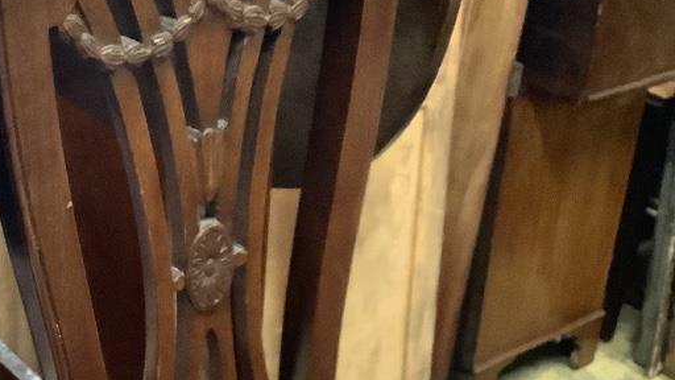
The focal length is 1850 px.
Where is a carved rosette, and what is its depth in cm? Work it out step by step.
Location: (211, 265)
Edges: (205, 310), (216, 219)
Apparent span = √((216 - 205)² + (310 - 219)²) = 92 px
Actual span ≈ 5.0 cm
Distance = focal length · actual span / apparent span = 1850 · 5.0 / 92 = 100.5 cm
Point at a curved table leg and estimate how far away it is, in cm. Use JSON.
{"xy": [340, 230], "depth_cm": 106.3}
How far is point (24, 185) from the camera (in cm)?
91.7
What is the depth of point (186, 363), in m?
1.030
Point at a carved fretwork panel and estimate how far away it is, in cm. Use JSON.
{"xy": [190, 181], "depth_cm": 97.7}
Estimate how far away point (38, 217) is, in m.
0.927
